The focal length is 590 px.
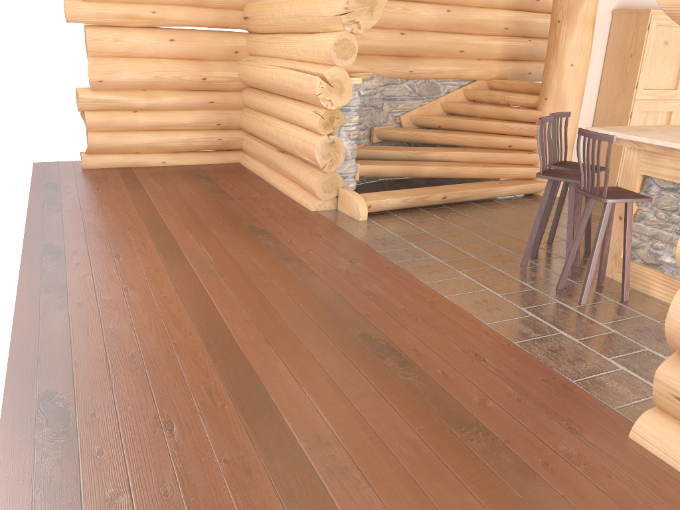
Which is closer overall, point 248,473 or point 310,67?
point 248,473

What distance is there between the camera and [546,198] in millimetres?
5172

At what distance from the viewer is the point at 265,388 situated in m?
3.33

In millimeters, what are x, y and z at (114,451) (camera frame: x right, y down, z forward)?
(-1064, 926, 2779)

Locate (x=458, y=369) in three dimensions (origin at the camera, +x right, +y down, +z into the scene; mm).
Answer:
(727, 702, 3611)

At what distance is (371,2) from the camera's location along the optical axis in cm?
593

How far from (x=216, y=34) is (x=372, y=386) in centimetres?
702

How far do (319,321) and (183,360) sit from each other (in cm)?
100

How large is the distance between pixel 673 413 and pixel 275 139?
19.7 ft

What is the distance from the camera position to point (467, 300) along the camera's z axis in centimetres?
461

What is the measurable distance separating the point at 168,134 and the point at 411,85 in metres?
3.69

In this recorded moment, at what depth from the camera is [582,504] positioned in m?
2.57

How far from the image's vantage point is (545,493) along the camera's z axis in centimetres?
263

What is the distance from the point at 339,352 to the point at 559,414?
1340 mm

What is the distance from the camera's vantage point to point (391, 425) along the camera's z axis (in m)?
3.05

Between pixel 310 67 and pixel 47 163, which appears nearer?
pixel 310 67

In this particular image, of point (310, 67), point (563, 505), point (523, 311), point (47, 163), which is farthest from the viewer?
point (47, 163)

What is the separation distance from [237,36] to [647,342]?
7.22 m

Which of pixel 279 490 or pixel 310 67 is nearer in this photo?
pixel 279 490

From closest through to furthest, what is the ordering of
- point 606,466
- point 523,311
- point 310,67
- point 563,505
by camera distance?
point 563,505 → point 606,466 → point 523,311 → point 310,67

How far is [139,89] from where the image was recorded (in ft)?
28.1

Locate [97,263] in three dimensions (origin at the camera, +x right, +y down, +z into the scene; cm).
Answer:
(-208, 7, 505)

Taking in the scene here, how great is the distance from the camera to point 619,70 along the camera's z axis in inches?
306
